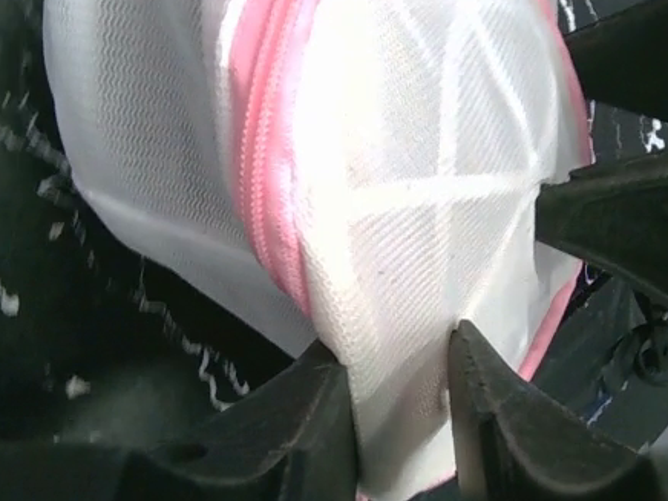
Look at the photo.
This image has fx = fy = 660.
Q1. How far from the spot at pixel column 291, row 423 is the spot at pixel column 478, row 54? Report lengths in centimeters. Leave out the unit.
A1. 8.8

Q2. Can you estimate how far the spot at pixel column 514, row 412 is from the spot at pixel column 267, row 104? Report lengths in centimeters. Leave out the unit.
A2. 5.9

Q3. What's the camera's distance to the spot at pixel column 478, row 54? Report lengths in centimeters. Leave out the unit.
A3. 13.6

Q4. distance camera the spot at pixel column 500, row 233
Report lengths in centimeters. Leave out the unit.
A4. 14.6

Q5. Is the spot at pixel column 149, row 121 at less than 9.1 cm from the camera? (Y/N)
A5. N

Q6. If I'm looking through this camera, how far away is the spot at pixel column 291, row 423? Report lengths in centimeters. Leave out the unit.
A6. 8.7

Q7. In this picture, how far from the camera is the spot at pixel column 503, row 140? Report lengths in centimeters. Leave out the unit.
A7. 14.2

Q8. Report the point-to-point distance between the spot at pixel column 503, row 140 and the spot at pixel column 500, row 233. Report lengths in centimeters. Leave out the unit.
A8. 2.1

